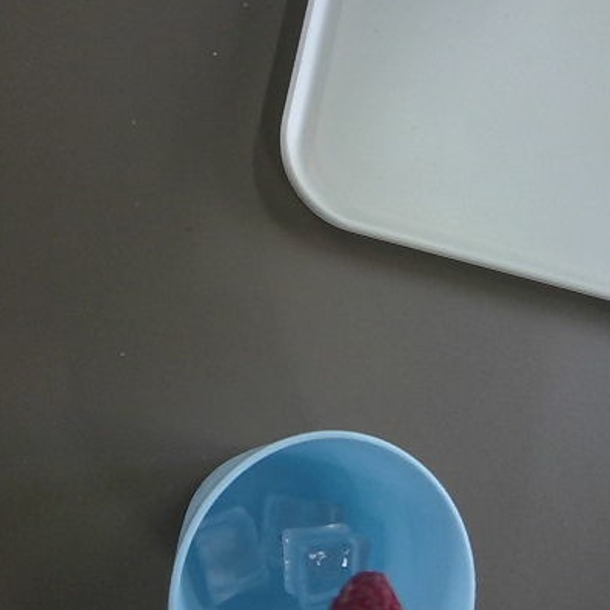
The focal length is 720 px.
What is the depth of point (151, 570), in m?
0.24
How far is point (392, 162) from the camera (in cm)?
28.4
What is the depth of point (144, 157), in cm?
25.9
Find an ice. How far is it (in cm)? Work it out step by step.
Location: (231, 563)
Edge pixels: (218, 513), (241, 591)
Apparent size = sqrt((241 - 218)^2 + (591 - 513)^2) = 81 px
Real size: about 2.7 cm
Distance = focal length * real size / apparent size = 720 * 2.7 / 81 = 24.0 cm
